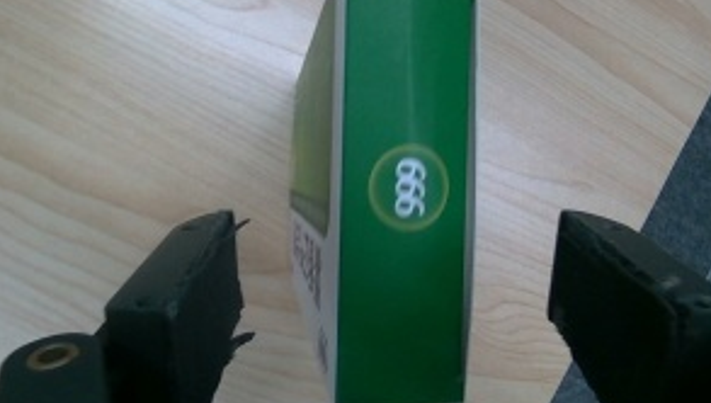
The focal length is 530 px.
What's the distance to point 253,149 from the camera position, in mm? 240 mm
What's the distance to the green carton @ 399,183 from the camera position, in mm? 103 mm
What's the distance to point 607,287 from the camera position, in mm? 82 mm
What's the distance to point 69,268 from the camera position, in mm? 230 mm
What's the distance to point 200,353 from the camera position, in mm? 78 mm
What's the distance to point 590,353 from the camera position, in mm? 88 mm
